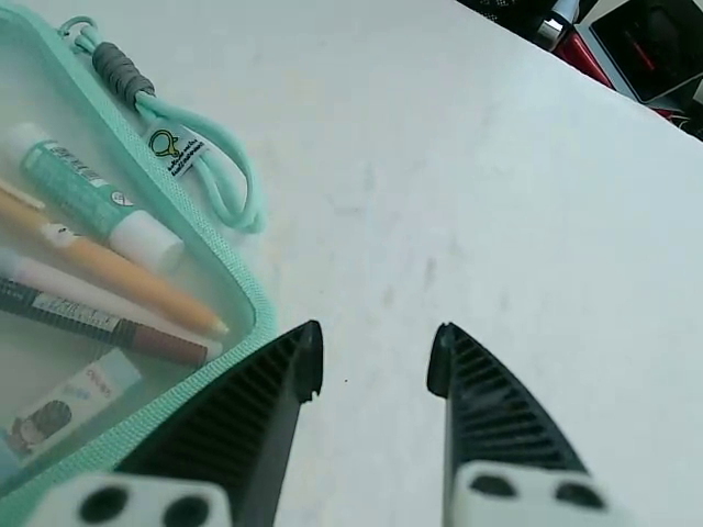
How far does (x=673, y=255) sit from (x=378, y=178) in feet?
0.746

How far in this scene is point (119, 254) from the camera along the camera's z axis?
221 millimetres

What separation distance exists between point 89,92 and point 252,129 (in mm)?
82

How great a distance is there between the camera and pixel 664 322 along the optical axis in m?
0.320

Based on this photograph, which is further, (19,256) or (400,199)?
(400,199)

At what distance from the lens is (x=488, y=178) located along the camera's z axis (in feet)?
1.085

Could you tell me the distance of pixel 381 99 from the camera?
0.334 meters

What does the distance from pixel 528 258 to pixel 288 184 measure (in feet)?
0.504

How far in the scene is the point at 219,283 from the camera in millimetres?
230

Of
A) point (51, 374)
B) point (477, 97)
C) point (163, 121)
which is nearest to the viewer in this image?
point (51, 374)

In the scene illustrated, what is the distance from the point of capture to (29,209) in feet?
0.713

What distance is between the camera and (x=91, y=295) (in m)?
0.207

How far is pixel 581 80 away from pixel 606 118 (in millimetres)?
42

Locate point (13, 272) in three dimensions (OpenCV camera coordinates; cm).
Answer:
(-14.3, 0.4, 20.2)

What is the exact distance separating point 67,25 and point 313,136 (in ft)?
0.479

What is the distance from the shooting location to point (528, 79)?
405 mm

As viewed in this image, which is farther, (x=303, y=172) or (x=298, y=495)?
(x=303, y=172)

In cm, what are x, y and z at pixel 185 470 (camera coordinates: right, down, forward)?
(-2.9, 3.4, 8.1)

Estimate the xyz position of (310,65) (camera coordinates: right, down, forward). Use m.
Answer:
(-0.035, -0.131, 0.327)

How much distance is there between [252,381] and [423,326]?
0.518 feet

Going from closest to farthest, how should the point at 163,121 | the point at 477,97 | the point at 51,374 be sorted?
the point at 51,374 < the point at 163,121 < the point at 477,97

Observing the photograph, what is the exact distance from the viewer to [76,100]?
0.830 ft

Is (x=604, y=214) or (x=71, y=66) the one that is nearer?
(x=71, y=66)
